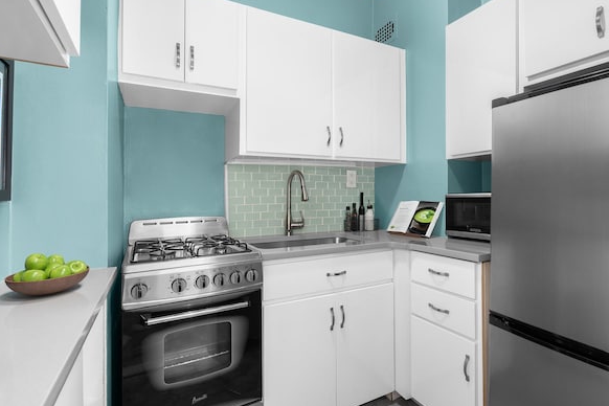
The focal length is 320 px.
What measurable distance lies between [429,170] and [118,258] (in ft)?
6.63

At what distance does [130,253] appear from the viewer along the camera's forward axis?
1564 mm

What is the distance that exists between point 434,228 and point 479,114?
79cm

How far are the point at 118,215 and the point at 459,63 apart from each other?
7.19ft

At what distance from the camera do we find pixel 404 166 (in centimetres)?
248

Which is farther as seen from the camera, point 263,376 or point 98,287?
point 263,376

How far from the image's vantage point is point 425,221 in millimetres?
2170

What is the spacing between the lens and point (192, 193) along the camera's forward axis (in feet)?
6.90

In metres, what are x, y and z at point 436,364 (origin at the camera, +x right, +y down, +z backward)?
(0.70, 0.86, -1.71)

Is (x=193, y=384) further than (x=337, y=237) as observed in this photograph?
No

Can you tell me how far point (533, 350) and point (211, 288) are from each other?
1.28 meters

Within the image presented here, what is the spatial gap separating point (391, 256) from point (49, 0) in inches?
72.8

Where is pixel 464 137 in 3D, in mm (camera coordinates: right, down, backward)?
(993, -407, -1974)

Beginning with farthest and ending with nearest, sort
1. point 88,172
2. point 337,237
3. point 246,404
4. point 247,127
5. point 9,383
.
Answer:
1. point 337,237
2. point 247,127
3. point 246,404
4. point 88,172
5. point 9,383

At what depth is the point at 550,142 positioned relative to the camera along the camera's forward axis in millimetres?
1144

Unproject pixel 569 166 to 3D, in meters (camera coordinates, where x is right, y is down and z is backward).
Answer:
(0.91, -0.12, -1.09)

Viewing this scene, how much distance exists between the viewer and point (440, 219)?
2.17 m

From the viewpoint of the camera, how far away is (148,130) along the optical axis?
1987 millimetres

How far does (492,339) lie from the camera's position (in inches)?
54.1

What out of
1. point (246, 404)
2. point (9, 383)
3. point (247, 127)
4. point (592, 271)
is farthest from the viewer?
point (247, 127)

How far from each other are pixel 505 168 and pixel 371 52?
1.40m

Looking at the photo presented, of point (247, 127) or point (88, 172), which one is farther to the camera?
point (247, 127)

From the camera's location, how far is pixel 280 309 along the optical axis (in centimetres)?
162
